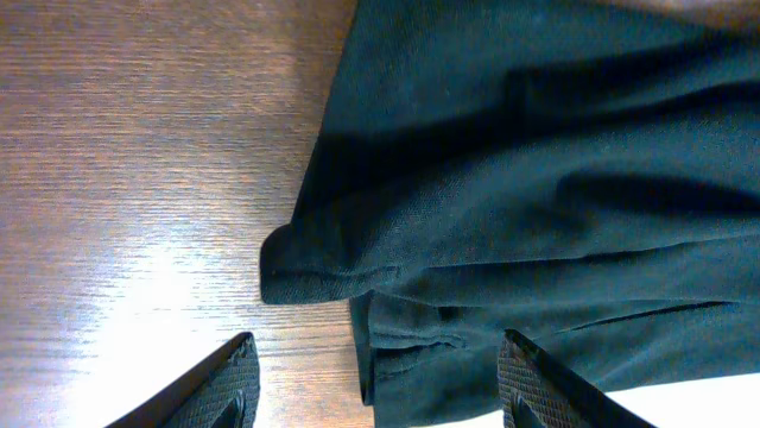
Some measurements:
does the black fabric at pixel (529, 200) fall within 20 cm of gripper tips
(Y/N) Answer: Y
